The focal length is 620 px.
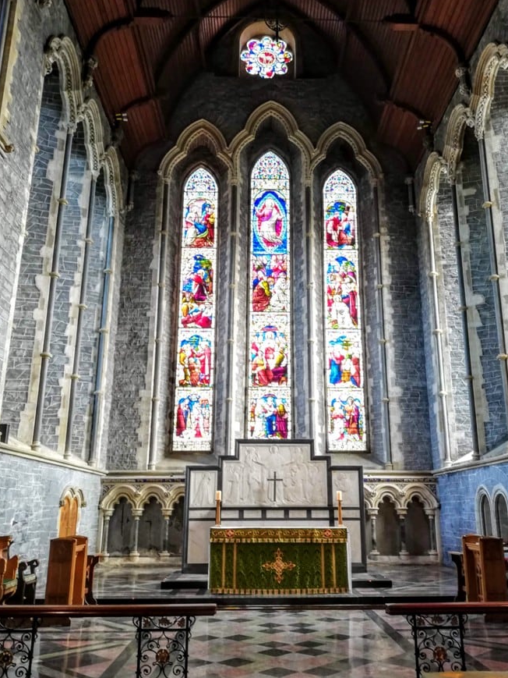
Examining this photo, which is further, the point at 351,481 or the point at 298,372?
the point at 298,372

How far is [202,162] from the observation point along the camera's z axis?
13774mm

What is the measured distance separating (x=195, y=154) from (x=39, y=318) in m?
6.37

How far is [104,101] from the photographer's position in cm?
1144

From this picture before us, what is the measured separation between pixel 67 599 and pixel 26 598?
579 millimetres

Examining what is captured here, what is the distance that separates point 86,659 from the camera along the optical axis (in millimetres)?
4560

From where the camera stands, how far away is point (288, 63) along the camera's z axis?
14.0m

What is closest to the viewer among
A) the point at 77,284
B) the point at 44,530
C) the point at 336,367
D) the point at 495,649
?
the point at 495,649

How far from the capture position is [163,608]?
351 cm

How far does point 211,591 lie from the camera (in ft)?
24.5

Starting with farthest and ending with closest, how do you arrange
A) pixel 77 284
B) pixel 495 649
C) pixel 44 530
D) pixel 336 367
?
pixel 336 367 > pixel 77 284 > pixel 44 530 > pixel 495 649

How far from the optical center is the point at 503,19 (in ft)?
28.1

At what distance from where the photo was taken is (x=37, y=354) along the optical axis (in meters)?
9.05

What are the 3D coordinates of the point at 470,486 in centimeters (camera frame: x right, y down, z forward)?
(346, 234, 980)

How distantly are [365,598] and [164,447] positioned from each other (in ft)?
19.3

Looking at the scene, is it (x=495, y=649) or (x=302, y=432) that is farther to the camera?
(x=302, y=432)

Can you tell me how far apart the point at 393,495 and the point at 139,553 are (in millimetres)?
4700

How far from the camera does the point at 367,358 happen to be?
12516mm

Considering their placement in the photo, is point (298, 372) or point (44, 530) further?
point (298, 372)

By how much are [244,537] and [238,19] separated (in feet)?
38.4

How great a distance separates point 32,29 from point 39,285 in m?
3.48

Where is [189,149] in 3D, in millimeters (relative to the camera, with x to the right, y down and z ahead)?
(-1416, -4180, 13564)

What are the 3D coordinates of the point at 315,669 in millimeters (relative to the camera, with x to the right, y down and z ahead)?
(424, 2256, 4241)
